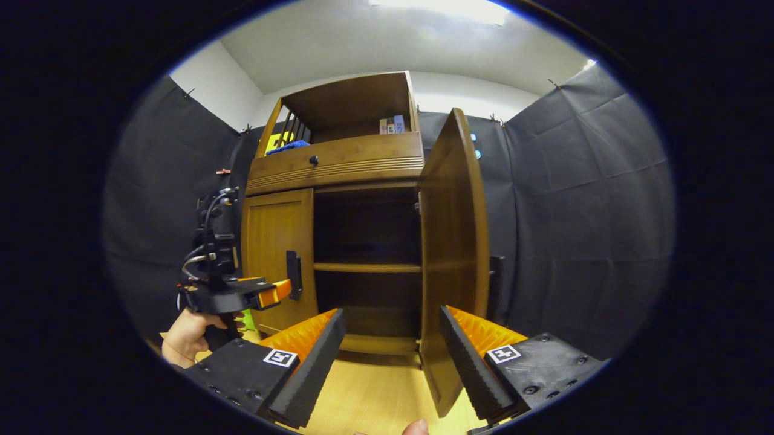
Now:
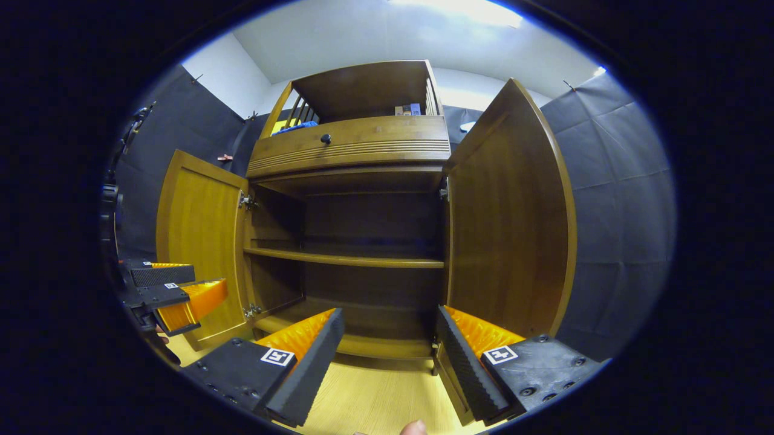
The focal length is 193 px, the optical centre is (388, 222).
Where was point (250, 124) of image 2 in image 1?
[245, 137]
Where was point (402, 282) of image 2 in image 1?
[392, 285]
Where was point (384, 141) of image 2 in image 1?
[365, 161]
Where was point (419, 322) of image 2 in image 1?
[406, 320]
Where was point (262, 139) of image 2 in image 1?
[258, 159]
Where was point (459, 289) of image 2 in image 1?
[432, 290]
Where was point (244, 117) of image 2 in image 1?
[239, 130]
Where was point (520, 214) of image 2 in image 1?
[458, 232]
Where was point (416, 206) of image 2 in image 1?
[403, 215]
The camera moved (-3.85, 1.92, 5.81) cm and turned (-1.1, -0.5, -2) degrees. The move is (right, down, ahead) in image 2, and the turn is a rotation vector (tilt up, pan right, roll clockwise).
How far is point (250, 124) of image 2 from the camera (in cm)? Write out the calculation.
Same point in image 1: (245, 137)
Lens distortion: too large to triangulate
Depth ≈ 88.1 cm
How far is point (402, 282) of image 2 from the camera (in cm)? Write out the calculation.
Same point in image 1: (392, 285)
Lens distortion: too large to triangulate
Depth ≈ 69.1 cm
